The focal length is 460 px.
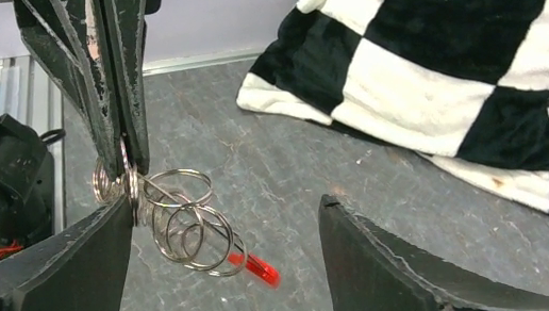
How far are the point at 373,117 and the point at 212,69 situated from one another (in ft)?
0.842

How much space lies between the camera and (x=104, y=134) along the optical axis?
14.5 cm

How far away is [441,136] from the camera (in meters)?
0.588

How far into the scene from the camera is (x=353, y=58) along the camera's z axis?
588 millimetres

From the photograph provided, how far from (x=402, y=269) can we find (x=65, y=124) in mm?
615

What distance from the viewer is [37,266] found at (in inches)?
3.36

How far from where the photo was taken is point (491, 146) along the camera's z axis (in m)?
0.581

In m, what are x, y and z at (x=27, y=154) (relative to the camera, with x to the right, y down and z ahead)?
(-0.241, 0.000, 0.426)

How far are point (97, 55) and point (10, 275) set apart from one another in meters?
0.079

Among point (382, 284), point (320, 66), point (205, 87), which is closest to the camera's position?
point (382, 284)

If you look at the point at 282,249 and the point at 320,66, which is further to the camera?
the point at 320,66

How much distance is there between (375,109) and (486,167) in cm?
16.1

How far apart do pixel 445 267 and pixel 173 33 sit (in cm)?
71.1

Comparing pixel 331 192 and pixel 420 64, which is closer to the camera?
pixel 420 64

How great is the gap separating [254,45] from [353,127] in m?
0.233

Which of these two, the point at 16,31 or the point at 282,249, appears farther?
the point at 16,31

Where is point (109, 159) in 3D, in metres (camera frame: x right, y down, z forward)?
(-0.055, 0.001, 0.149)

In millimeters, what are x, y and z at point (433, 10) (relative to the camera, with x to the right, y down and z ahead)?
(172, -159, 520)

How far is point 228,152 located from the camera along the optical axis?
0.607m

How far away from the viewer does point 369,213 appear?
0.569 m

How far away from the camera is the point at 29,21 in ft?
0.553

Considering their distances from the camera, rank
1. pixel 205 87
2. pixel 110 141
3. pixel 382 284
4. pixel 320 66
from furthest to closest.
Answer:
pixel 205 87, pixel 320 66, pixel 110 141, pixel 382 284

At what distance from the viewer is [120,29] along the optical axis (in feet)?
0.461
